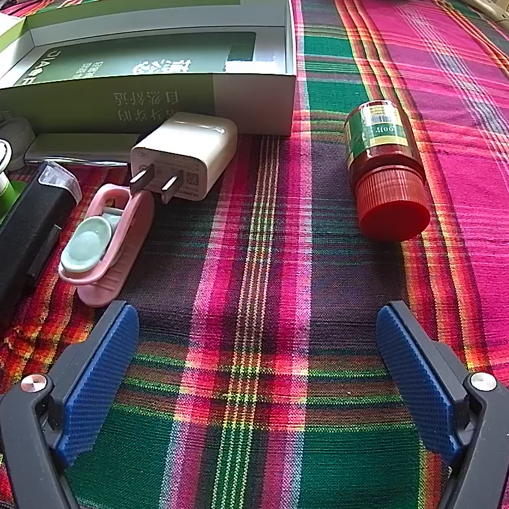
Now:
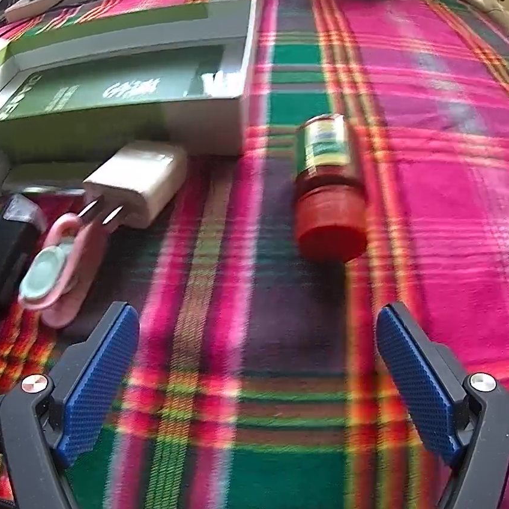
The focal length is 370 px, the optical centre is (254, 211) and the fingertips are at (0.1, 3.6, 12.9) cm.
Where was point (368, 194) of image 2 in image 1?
[422, 177]
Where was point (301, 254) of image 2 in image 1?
[361, 233]
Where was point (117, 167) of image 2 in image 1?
[168, 135]
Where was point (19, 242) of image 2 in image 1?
[52, 212]
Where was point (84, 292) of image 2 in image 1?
[128, 268]
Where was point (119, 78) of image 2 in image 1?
[146, 57]
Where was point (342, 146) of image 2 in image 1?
[398, 129]
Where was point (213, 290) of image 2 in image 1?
[272, 267]
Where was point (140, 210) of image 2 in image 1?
[197, 180]
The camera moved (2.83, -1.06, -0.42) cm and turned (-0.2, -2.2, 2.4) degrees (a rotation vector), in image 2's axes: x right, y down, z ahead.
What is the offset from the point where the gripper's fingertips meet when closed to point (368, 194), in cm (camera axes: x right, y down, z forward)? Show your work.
Match in image 1: (422, 177)
Lens distortion: too large to triangulate
Depth ≈ 16.5 cm
Right of the camera ≈ 5.3 cm
Down from the camera ≈ -0.8 cm
From the fingertips = (right, down, depth) - fingertips = (5.3, -0.8, 16.5) - (0.1, 3.6, 12.9) = (5.2, -4.4, 3.6) cm
Between the fingers? no
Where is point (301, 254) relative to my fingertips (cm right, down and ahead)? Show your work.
Match in image 1: (361, 233)
Lens distortion: small
Corrected for the turn = (361, 233) rotated by (0.2, 2.2, -2.4) degrees = (377, 227)
Shift in x = 377 - 301 = 76 px
Pixels from centre = 377 - 254 = 123 px
Depth = (focal length × move right - pixels from centre × move ahead) / shift = (370 × 2.83 - 123 × (-0.42)) / 76 = (1047.1 - (-51.66)) / 76 = 1098.76 / 76 = 14.5 cm
Right of the camera = (x - centre x) × depth / focal length = (301 - 254) × 14.5 / 370 = 1.8 cm
Down from the camera = (y - centre y) × depth / focal length = (254 - 211) × 14.5 / 370 = 1.7 cm
From the fingertips = (right, down, depth) - fingertips = (1.8, 1.7, 14.5) - (0.1, 3.6, 12.9) = (1.7, -1.9, 1.6) cm
Between the fingers? no
